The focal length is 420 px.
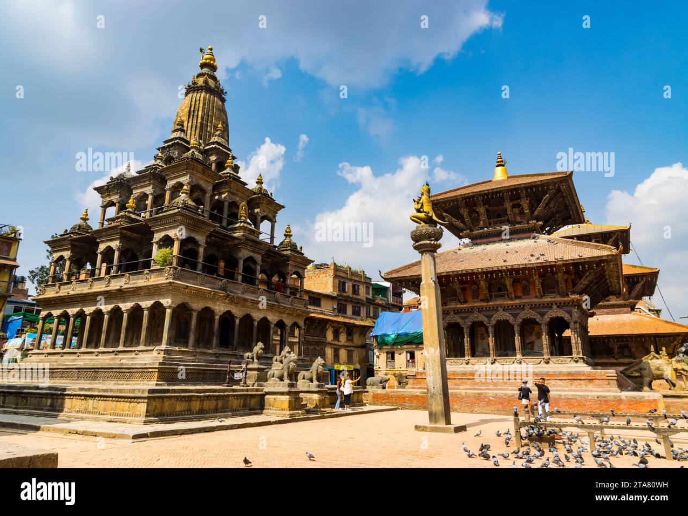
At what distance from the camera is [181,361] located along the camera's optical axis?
967 inches

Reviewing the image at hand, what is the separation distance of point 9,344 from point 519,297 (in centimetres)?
4199

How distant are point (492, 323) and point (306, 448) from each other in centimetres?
1675

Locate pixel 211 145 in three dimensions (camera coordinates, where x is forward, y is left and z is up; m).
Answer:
(37.88, 11.99, 10.20)

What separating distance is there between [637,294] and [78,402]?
130 ft

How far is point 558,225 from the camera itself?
2899cm

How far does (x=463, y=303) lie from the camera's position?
25010mm

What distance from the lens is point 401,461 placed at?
8342 millimetres

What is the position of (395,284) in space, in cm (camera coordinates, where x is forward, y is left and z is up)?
(2695, -334, -173)

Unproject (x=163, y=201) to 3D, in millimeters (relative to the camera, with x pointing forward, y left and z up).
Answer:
(34917, 15064, 4754)

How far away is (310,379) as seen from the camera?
2059 cm

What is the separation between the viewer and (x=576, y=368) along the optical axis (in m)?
20.6

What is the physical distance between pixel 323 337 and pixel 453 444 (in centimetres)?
3989

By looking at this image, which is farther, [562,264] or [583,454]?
[562,264]

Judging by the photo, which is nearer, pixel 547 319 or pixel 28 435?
pixel 28 435

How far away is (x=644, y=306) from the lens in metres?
59.5

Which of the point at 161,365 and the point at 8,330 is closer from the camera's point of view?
the point at 161,365

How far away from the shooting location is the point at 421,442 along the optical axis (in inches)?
429

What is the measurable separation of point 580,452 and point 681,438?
6.18 m

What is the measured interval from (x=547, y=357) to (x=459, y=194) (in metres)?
11.3
